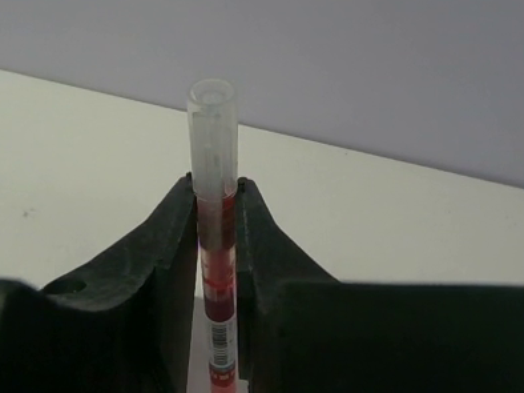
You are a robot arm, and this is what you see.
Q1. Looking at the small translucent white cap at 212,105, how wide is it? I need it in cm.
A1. That'd be about 1cm.

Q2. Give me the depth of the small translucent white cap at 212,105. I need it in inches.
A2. Roughly 4in from the viewpoint.

